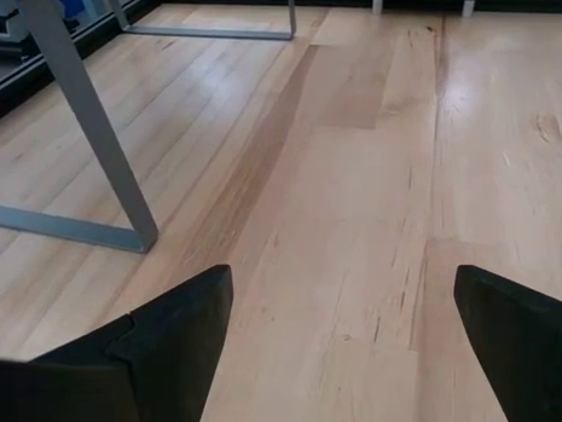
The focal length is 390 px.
For this image, determine the depth of pixel (421,242). Give it in cm. -> Pixel (421,242) has a depth from the camera of 22.3 centimeters.
The bare table near (502,178) and pixel (336,143): distance, in cm? -> The straight-line distance between the bare table near (502,178) and pixel (336,143) is 12.0 centimeters.
Find the distance between the bare table near (502,178) and the camera. Give it in cm. -> In camera coordinates, the bare table near (502,178) has a depth of 25.3 centimeters.
Find the distance between pixel (125,174) and the camera. Give it in cm. -> As far as I can tell, pixel (125,174) is 20.9 centimeters from the camera.
Which lies at a shorter distance from the camera: pixel (18,317) or pixel (336,143)? -> Of pixel (18,317) and pixel (336,143), the shallower in depth is pixel (18,317).
I'm trying to figure out how much farther back pixel (504,192) is than pixel (363,281). Any idea, in cm? -> The extra depth of pixel (504,192) over pixel (363,281) is 3.4 centimeters.
How much distance separates the camera from pixel (59,314), in cm? -> Pixel (59,314) sits 21.6 centimeters from the camera.
Please compute the straight-line distance between pixel (363,281) and pixel (18,317). Give it in cm. -> The 3D distance between pixel (363,281) and pixel (18,317) comes to 18.6 centimeters.
